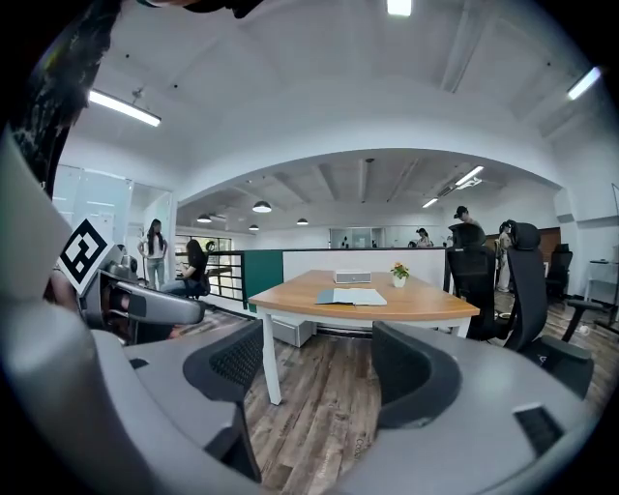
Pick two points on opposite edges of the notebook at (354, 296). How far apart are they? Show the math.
Real span ~ 30.8 cm
Edge pixels: (317, 296), (381, 296)
Apparent span = 381 - 317 = 64 px
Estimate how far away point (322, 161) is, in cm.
182.2
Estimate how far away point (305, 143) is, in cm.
173.4
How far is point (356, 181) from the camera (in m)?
4.864
